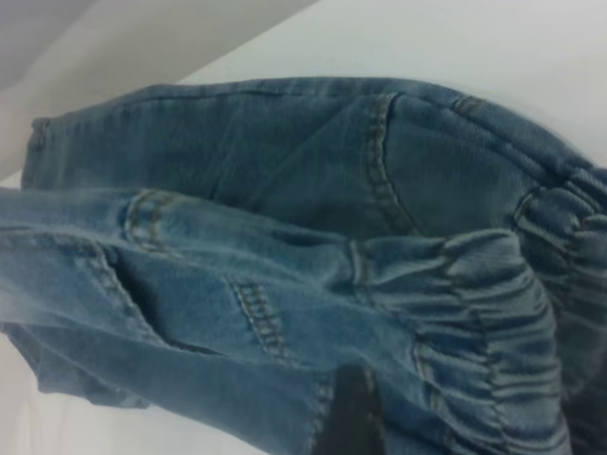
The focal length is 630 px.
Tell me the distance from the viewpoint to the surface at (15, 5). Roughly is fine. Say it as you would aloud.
Forty-four centimetres.

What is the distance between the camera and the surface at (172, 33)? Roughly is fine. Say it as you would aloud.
Forty-seven centimetres.

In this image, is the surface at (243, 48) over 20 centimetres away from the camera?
Yes.

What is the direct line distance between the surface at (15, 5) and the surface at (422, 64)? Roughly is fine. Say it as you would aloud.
Twenty-nine centimetres.

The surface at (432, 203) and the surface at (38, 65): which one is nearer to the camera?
The surface at (432, 203).

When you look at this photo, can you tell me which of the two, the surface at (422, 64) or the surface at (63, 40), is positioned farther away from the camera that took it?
The surface at (63, 40).

